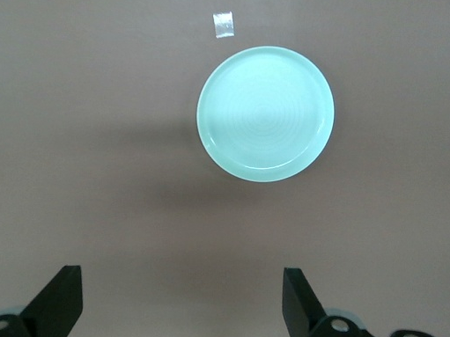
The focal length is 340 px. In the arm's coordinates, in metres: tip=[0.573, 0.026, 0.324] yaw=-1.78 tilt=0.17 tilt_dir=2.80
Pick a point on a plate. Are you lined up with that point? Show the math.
Plate: at (266, 105)
Where the gripper would land: (202, 133)
Offset right in the image: about 0.087 m
Offset up in the image: about 0.036 m
Image right, in the arm's axes = (cos(yaw), sin(yaw)) = (cos(-1.78), sin(-1.78)) = (-0.208, -0.978)
Image up, in the arm's axes = (-sin(yaw), cos(yaw)) = (0.978, -0.208)
Move = offset right * image right + offset up * image up = 0.087 * (-0.208, -0.978) + 0.036 * (0.978, -0.208) = (0.017, -0.093) m
Goal = tip + move = (0.573, 0.026) + (0.017, -0.093) = (0.590, -0.067) m
Distance to move = sqrt(0.017^2 + (-0.093)^2) = 0.095 m
Lined up (within 0.02 m)? 0.095 >= 0.02, so no
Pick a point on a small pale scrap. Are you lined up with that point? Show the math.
Small pale scrap: at (223, 19)
Where the gripper would land: (202, 133)
Offset right in the image: about 0.029 m
Offset up in the image: about 0.148 m
Image right, in the arm's axes = (cos(yaw), sin(yaw)) = (cos(-1.78), sin(-1.78)) = (-0.208, -0.978)
Image up, in the arm's axes = (-sin(yaw), cos(yaw)) = (0.978, -0.208)
Move = offset right * image right + offset up * image up = 0.029 * (-0.208, -0.978) + 0.148 * (0.978, -0.208) = (0.139, -0.059) m
Goal = tip + move = (0.573, 0.026) + (0.139, -0.059) = (0.712, -0.033) m
Distance to move = sqrt(0.139^2 + (-0.059)^2) = 0.151 m
Lined up (within 0.02 m)? 0.151 >= 0.02, so no
